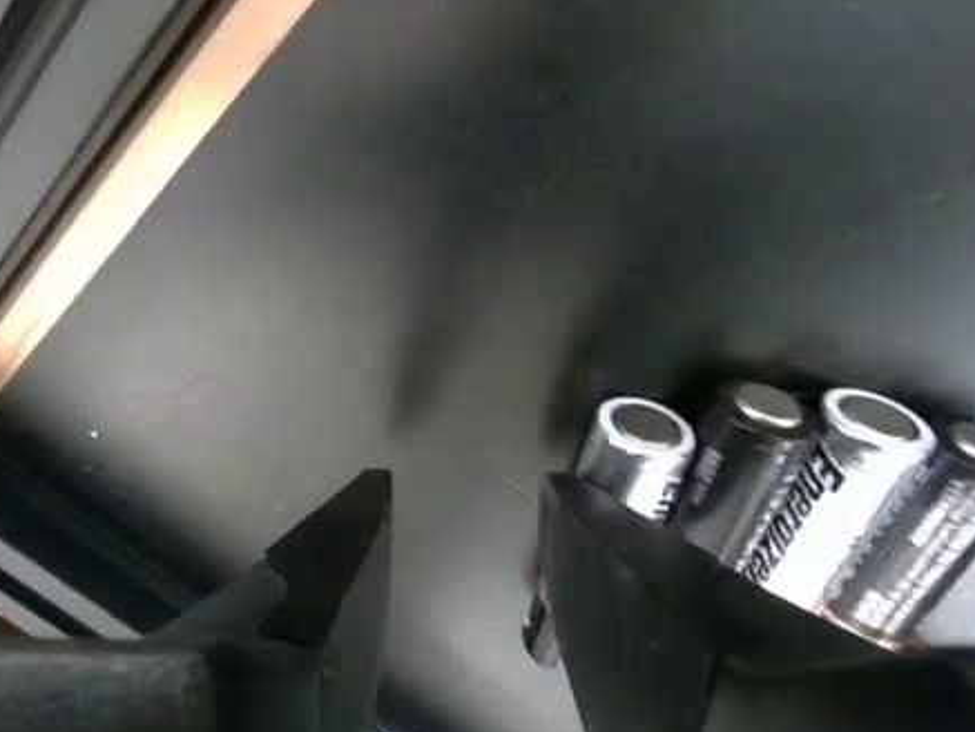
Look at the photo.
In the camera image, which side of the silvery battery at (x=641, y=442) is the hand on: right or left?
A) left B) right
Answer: A
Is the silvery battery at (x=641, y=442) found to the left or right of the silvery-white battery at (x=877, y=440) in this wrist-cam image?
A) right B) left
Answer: B
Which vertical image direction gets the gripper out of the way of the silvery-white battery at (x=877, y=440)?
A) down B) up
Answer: A
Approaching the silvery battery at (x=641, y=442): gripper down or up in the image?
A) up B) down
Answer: A
